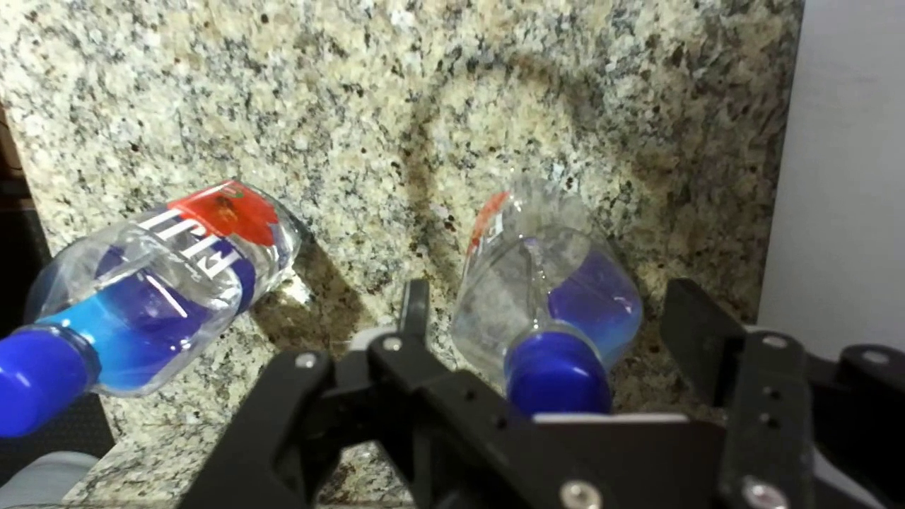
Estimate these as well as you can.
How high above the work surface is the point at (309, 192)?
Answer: 0 millimetres.
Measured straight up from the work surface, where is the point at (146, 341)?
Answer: 137 millimetres.
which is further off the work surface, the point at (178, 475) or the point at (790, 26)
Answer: The point at (178, 475).
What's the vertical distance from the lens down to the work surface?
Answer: 306 millimetres.
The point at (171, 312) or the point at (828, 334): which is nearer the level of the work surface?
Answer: The point at (828, 334).
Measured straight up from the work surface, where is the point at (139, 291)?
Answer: 130 millimetres.
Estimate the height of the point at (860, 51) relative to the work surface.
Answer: 54 millimetres.
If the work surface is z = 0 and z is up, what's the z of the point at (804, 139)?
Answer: 21 millimetres.
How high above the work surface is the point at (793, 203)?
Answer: 21 millimetres.
